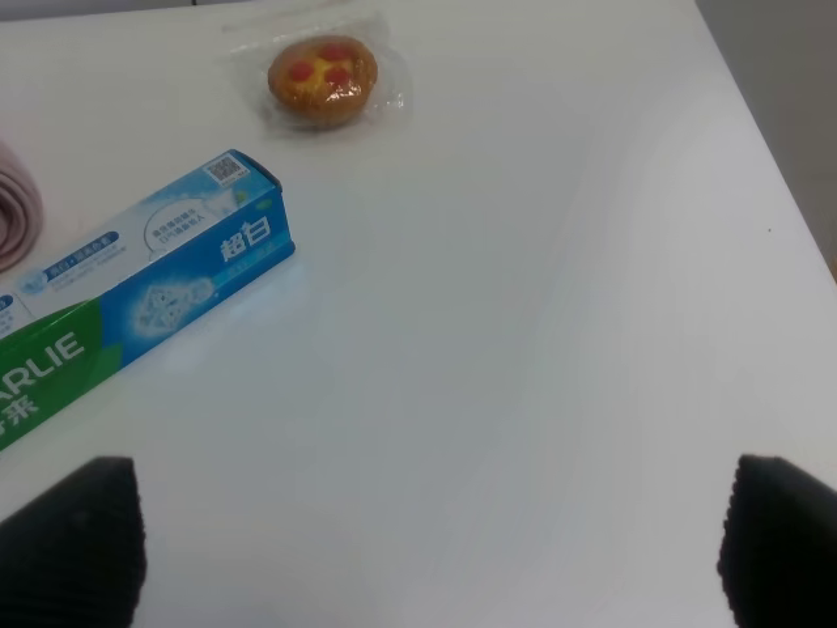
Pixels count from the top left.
the tart from gripper fingertips:
44.5 cm
tool tip to the toothpaste box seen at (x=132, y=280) along axis:
27.9 cm
the toothpaste box sideways correction:
14.6 cm to the left
